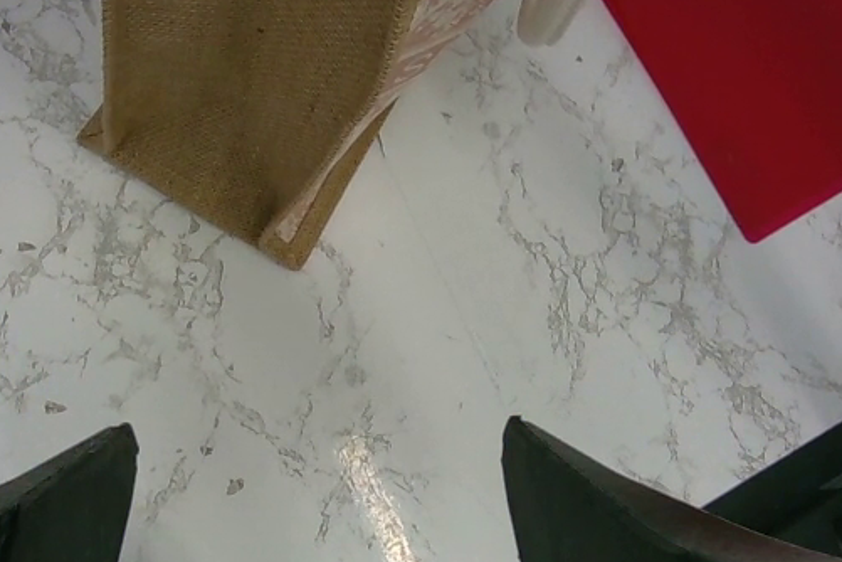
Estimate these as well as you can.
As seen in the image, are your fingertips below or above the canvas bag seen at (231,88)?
Below.
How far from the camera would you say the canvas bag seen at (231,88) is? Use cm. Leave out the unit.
31.7
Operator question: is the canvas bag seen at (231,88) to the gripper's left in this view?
Yep.
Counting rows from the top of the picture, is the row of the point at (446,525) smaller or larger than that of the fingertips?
Larger.
